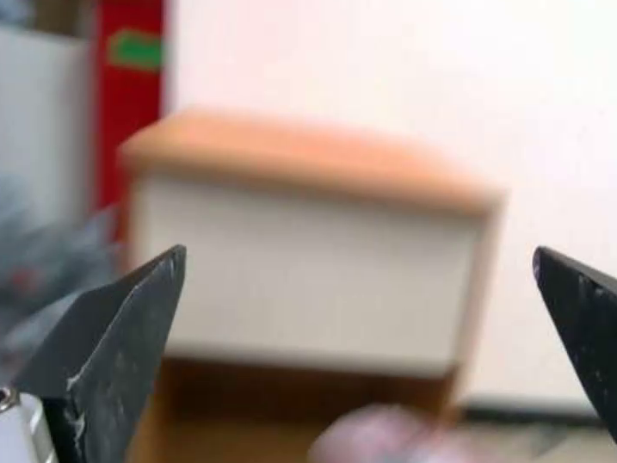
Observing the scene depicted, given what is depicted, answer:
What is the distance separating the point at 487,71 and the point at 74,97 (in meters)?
0.85

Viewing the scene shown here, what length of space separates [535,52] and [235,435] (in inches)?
28.77

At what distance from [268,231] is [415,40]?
461mm

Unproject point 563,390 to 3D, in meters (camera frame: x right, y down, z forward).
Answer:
(0.579, 0.271, 0.928)

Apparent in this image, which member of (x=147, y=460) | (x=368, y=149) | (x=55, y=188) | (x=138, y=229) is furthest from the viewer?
(x=55, y=188)

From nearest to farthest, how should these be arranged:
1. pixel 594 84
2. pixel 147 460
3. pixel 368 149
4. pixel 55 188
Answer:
pixel 147 460, pixel 368 149, pixel 594 84, pixel 55 188

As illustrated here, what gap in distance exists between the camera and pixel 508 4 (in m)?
0.74

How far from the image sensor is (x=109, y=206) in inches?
34.27

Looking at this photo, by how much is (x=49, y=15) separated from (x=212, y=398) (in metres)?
0.83

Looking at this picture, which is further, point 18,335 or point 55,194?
point 55,194

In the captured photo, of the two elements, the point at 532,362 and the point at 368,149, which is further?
the point at 532,362

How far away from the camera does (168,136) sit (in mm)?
448

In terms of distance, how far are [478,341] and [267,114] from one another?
1.842 ft

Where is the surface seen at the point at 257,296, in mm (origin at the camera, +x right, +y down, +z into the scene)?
(-53, 52, 446)

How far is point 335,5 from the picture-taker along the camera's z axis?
2.362 ft

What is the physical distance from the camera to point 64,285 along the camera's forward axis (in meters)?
0.81

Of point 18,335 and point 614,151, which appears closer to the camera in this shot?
point 18,335

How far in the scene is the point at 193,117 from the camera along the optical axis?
660 millimetres

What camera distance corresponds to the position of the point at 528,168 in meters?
0.81

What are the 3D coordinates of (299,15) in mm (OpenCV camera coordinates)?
(-14, -273, 718)

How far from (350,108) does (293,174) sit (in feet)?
1.25

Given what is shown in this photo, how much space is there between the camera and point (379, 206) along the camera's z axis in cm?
43.6

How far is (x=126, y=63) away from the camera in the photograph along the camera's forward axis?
83.1 centimetres
